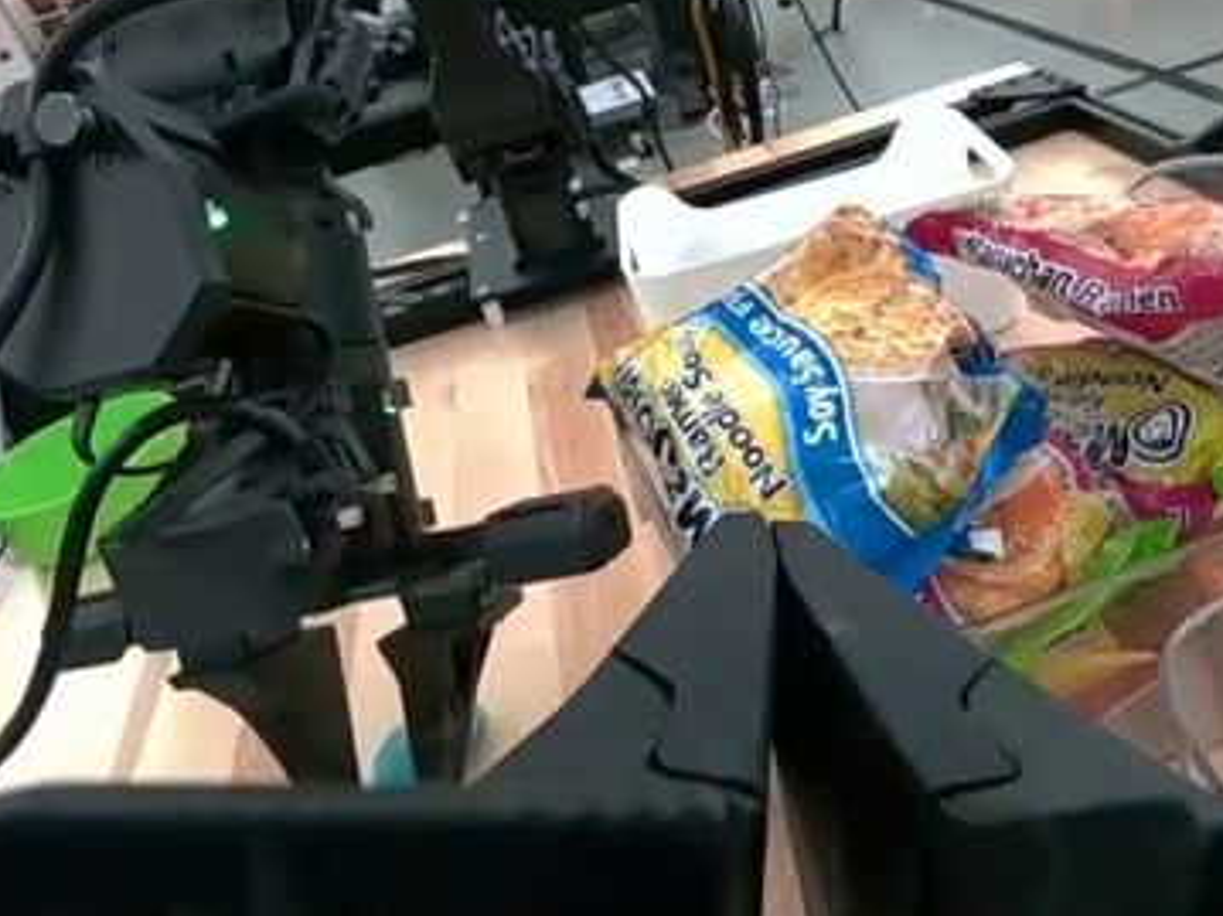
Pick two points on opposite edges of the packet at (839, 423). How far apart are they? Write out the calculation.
Physical span ≈ 9.5 cm
Edges: (677, 526), (979, 335)
Apparent span = √((979 - 677)² + (526 - 335)²) = 357 px
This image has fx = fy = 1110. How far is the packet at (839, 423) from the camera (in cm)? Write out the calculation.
Depth = focal length · physical span / apparent span = 1110 · 9.5 / 357 = 29.5 cm
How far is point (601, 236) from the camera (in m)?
0.754
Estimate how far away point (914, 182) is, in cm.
62.9
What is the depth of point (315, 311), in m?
0.321
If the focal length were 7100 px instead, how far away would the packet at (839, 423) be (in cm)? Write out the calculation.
Depth = focal length · physical span / apparent span = 7100 · 9.5 / 357 = 188.9 cm
